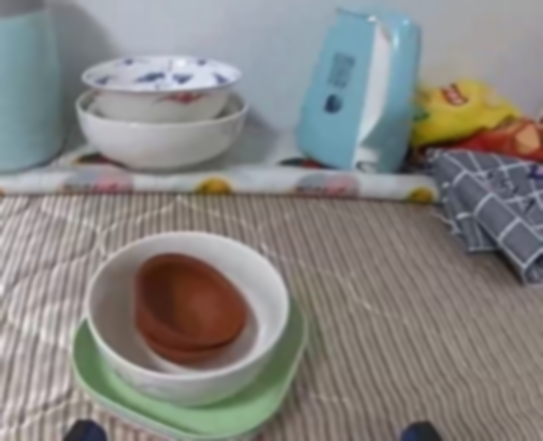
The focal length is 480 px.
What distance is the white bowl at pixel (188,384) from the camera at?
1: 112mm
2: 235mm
2
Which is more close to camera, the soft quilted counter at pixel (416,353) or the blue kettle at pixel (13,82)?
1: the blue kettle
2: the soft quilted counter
2
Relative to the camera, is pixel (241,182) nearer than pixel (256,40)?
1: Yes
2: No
1
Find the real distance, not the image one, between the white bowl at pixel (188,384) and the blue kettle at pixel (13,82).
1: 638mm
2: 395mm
2
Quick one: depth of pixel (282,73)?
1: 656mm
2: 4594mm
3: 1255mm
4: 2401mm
1
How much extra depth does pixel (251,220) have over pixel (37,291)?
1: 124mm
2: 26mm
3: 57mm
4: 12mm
1
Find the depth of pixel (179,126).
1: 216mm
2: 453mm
2
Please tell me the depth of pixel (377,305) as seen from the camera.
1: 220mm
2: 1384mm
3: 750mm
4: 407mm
4
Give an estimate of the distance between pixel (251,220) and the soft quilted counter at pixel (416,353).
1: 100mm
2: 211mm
2
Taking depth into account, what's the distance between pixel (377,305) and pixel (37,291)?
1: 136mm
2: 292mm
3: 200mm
2
